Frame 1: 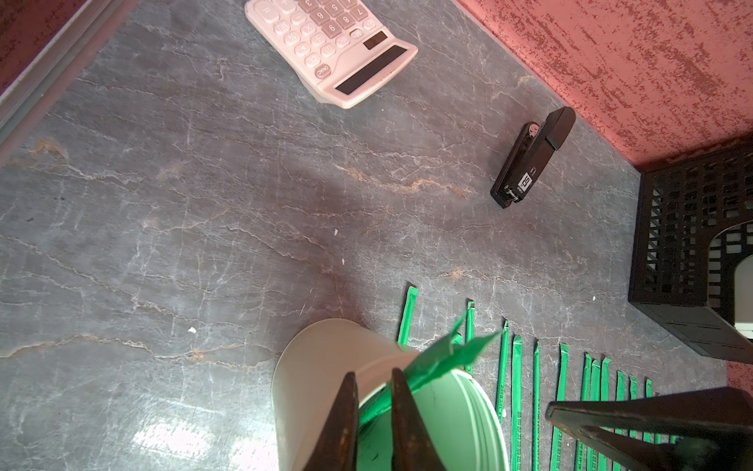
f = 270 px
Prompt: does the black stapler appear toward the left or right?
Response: right

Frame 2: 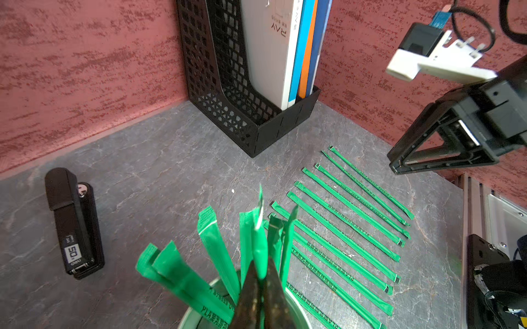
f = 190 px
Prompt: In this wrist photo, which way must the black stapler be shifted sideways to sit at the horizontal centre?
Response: right

